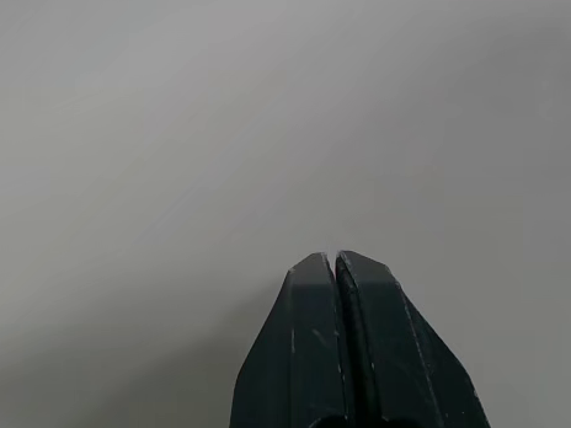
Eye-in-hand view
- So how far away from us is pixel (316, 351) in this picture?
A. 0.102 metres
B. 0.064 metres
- B
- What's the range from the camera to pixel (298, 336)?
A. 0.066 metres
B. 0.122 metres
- A
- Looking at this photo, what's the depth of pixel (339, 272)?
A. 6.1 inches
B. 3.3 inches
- B
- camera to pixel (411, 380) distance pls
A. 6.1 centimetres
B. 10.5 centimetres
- A
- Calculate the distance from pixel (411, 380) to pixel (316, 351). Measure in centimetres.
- 1.3 centimetres
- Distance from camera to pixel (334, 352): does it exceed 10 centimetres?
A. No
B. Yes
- A
